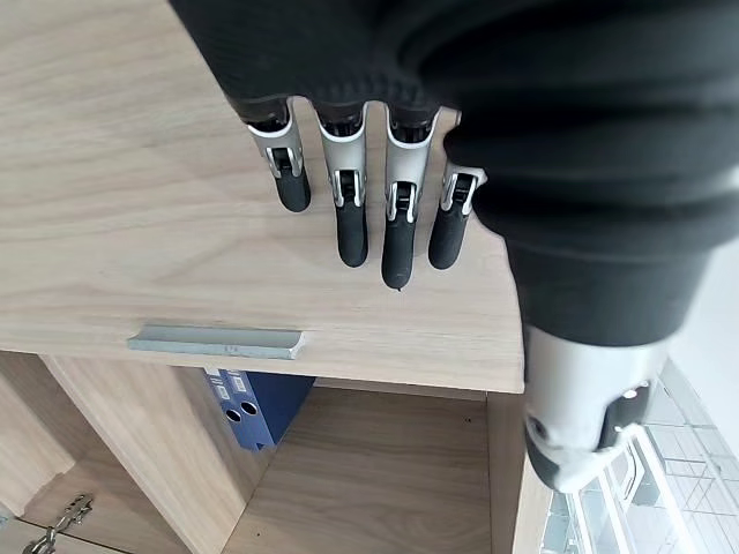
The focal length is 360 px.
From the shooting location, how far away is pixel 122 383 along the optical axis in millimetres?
391

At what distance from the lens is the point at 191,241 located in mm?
189

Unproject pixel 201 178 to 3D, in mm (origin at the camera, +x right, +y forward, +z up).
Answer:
(-81, 167, 55)

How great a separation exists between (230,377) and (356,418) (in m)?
0.26

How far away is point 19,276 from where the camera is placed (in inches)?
9.20

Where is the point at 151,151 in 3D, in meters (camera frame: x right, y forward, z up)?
(-0.102, 0.164, 0.066)

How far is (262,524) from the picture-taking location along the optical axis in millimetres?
531

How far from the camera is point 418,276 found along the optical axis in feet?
0.56

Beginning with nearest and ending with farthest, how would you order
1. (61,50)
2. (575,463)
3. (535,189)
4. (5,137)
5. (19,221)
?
(535,189), (575,463), (61,50), (5,137), (19,221)

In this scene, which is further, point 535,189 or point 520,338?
point 520,338

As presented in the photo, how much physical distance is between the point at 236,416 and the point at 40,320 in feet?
1.00

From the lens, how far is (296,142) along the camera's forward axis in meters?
0.13

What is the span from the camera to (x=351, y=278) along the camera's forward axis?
0.18 m

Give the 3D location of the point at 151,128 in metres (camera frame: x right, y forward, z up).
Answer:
(-0.098, 0.157, 0.073)

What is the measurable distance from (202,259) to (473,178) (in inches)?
5.75

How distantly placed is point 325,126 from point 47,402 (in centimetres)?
80.7

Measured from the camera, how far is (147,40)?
0.14 m

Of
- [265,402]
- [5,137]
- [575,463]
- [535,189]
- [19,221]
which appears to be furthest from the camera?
[265,402]

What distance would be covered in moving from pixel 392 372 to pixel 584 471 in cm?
13.6

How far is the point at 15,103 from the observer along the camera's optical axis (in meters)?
0.16

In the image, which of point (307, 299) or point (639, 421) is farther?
point (307, 299)

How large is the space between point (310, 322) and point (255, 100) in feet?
0.46

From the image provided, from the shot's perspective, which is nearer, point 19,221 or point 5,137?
point 5,137
